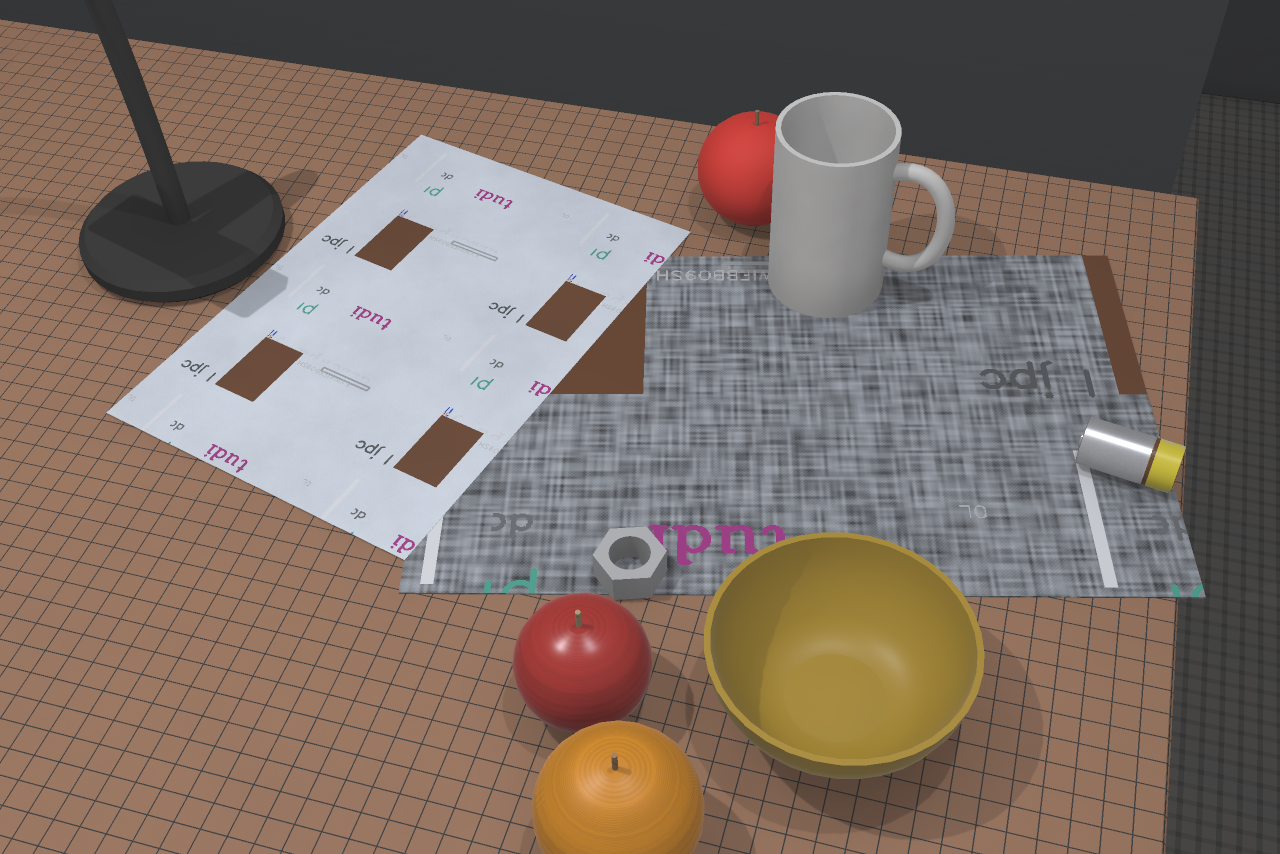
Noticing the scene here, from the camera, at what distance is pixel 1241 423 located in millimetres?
2045

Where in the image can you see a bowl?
(843, 654)

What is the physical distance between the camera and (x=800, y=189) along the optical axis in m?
0.806

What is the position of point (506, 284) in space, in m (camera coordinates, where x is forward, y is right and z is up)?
(0.893, -0.081, 0.087)

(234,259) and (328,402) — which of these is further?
(234,259)

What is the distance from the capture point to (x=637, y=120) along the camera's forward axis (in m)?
1.005

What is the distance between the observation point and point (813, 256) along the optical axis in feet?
2.737

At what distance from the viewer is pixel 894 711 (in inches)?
26.82

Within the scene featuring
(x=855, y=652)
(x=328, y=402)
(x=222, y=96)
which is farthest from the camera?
(x=222, y=96)

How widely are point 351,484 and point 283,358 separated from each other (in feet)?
0.362

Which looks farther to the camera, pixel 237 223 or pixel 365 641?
pixel 237 223

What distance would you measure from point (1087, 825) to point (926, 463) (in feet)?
0.706

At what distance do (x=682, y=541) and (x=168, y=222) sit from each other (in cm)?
39.9

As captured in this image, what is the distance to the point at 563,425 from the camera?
81.3cm

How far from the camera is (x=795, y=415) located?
81.4 cm

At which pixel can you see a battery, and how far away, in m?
(1130,454), 0.759 m

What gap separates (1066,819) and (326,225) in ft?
1.866

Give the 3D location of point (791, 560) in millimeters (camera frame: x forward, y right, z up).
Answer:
(699, 72, -63)

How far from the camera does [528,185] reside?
95.8 cm
